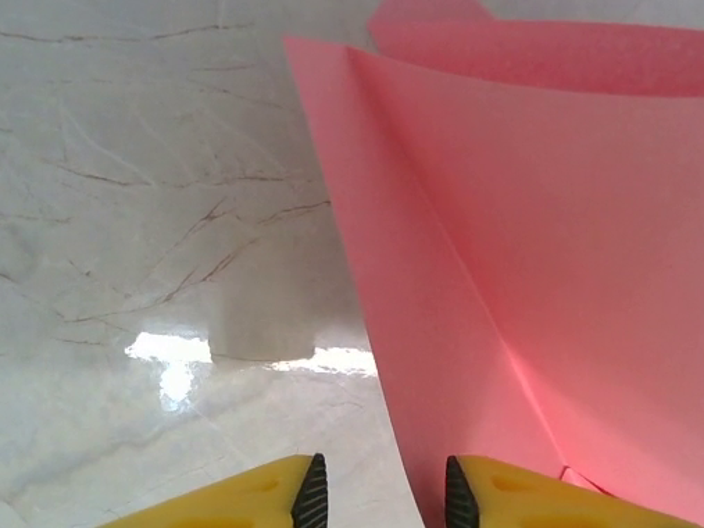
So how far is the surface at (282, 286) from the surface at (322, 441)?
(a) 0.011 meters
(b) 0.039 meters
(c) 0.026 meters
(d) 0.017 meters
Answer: (b)
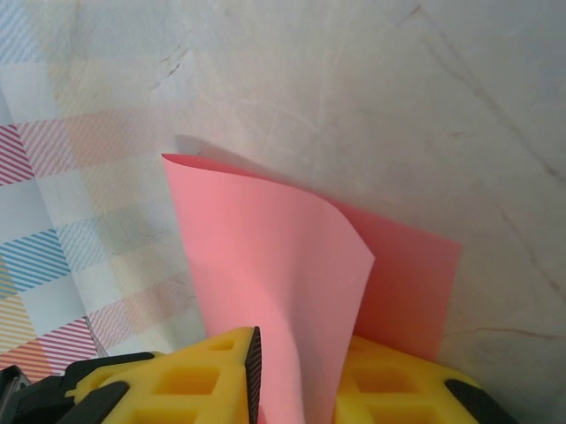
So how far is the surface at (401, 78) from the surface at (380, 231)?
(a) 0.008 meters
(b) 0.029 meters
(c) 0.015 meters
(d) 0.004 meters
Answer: (b)
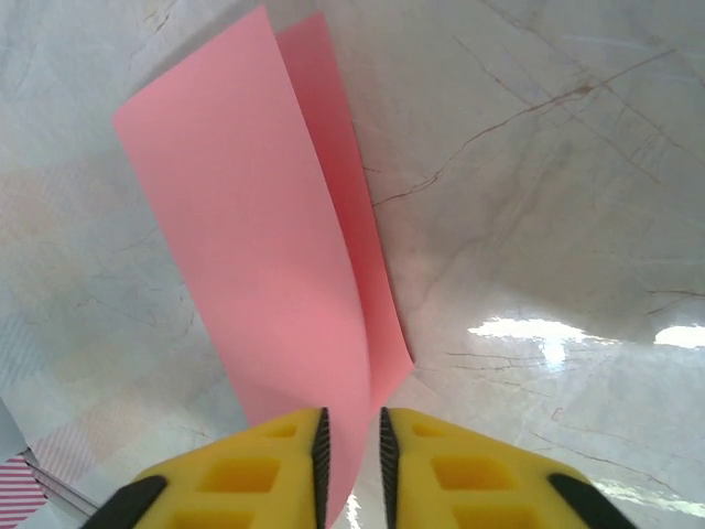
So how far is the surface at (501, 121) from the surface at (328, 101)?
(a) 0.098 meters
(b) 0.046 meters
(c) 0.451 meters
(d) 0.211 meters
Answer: (b)
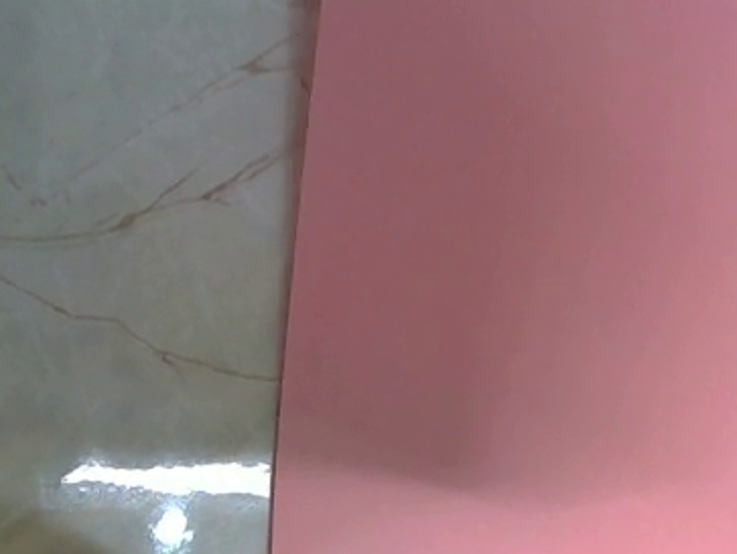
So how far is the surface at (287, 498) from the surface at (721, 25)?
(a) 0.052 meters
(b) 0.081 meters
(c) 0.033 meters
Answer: (b)
